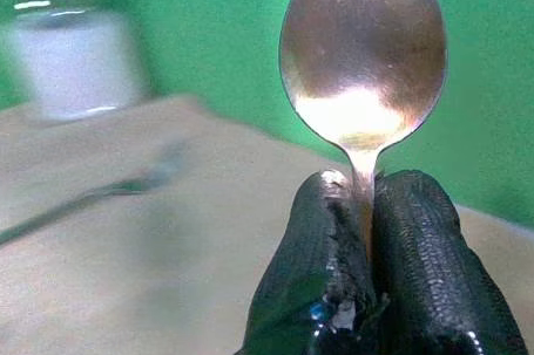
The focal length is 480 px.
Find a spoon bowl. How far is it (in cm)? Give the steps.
Pixel: (360, 40)
Edges: (303, 120), (445, 48)
Span in the image = sqrt((445 - 303)^2 + (120 - 48)^2) = 159 px
True span ≈ 3.7 cm
Depth = focal length * true span / span in the image = 480 * 3.7 / 159 = 11.2 cm
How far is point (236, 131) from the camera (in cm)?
43.2
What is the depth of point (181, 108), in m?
0.469
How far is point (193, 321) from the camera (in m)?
0.260
